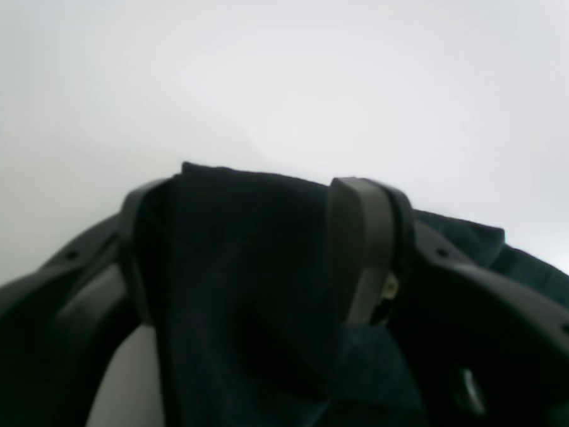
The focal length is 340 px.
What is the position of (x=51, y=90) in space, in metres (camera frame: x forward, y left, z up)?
(0.101, 0.071, 0.038)

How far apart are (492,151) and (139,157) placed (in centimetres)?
18.0

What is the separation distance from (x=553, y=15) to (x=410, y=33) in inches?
5.12

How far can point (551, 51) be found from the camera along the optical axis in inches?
8.77

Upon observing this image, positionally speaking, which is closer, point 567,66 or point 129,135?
point 129,135

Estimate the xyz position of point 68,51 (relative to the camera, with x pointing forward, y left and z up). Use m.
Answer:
(0.104, 0.068, 0.051)

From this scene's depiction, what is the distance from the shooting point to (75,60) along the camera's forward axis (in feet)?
0.344

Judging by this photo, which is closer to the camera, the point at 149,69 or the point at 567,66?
the point at 149,69

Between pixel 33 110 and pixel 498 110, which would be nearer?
pixel 33 110

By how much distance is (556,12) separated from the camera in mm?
229

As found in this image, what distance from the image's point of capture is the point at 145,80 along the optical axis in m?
0.114

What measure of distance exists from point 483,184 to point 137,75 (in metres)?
0.174

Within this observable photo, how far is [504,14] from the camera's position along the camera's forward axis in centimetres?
20.4

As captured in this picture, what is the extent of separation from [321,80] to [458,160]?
0.085 meters

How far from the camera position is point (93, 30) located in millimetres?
108

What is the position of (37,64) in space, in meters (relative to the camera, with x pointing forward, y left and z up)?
(0.100, 0.075, 0.045)

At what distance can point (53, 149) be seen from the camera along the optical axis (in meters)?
0.100

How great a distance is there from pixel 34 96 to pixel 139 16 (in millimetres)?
44

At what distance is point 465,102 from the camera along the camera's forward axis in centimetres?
18.3

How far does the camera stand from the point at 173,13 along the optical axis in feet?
0.393
